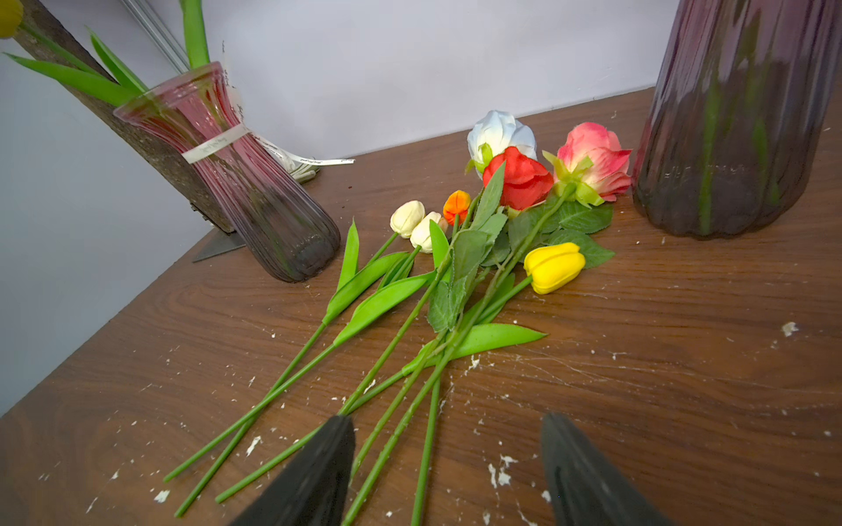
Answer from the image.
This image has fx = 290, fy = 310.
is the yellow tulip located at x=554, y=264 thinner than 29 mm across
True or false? false
